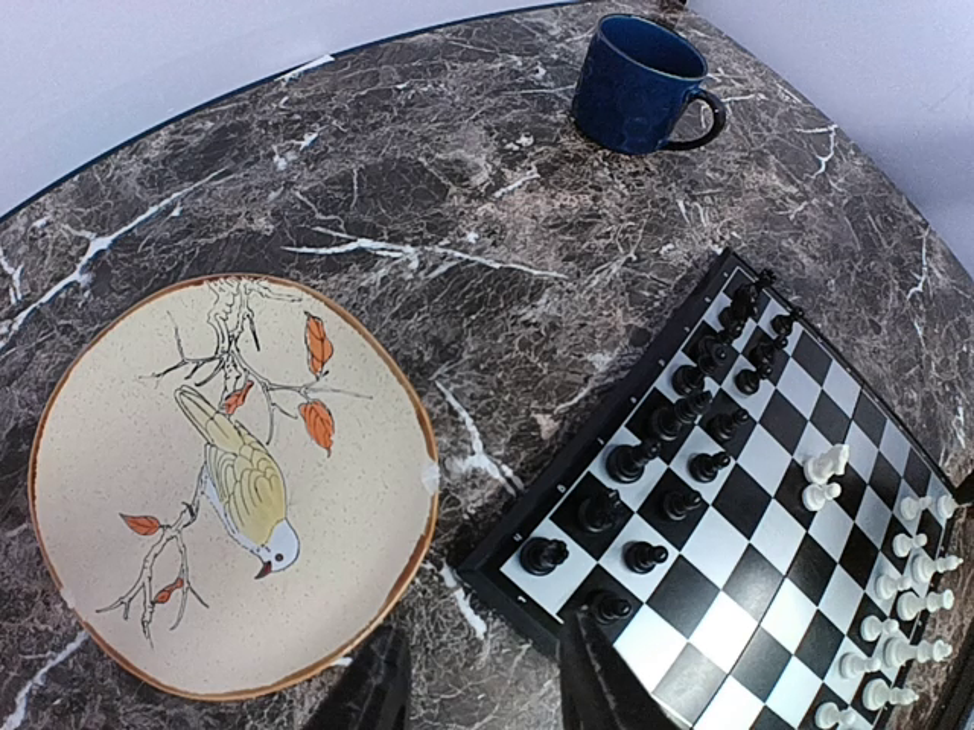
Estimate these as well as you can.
- Determine if the end effector, advanced 9.1cm along its pointing direction, would still be short of the white pawn at <827, 464>. Reply YES or NO.
- YES.
- Give the fingertip-relative position of the dark blue ceramic mug at <644, 72>, gripper frame. Use centimetres.
- Right: 11cm, up: 15cm, forward: 30cm.
- Estimate the straight-line distance from the gripper tips to the round beige plate at <235, 475>. Use centimetres.
- 17cm.
- is the white pawn at <827, 464> left of the jaws
Reply YES or NO.
- NO.
